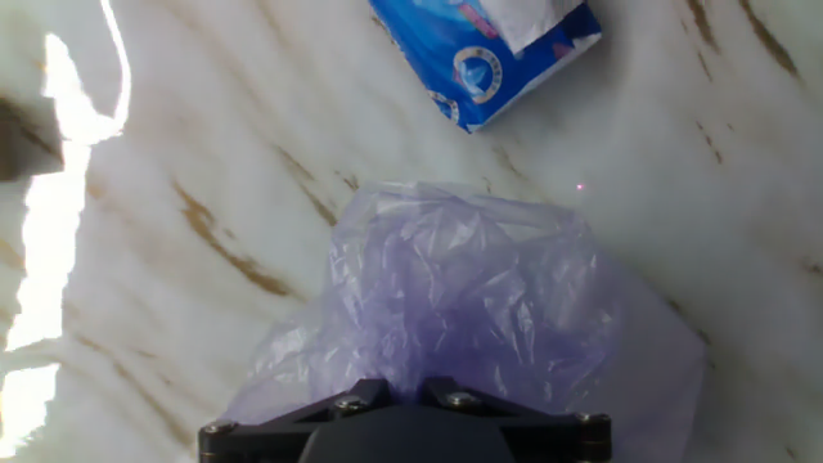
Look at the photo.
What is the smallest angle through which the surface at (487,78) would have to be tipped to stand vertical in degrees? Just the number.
73
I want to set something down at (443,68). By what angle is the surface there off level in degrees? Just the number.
38
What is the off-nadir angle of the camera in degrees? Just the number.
15
